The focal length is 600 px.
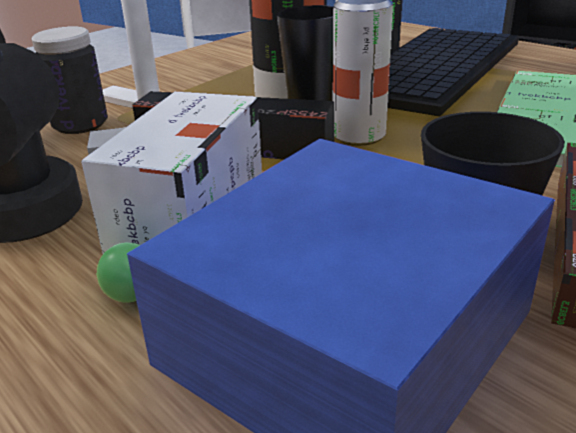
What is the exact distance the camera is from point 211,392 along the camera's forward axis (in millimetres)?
315

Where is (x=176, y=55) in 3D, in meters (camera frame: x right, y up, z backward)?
(-0.172, 0.247, -0.920)

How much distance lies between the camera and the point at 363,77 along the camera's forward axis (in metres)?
0.57

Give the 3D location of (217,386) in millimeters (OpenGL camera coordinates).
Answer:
(-37, -88, -308)

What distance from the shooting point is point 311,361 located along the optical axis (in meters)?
0.25

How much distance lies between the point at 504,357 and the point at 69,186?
0.35 m

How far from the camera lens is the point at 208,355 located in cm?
30.1

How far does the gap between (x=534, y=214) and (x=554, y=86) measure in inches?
16.53

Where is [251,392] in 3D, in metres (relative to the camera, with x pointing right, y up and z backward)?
(-0.018, -0.085, -0.290)

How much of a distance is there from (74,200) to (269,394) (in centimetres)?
29.1

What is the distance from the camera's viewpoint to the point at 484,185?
357 millimetres

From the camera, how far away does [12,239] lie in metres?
0.47

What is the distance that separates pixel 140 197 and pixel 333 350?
0.660ft

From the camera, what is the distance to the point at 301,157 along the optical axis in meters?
0.40

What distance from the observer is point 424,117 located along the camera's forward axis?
66.2 cm

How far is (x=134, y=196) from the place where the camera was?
0.39m
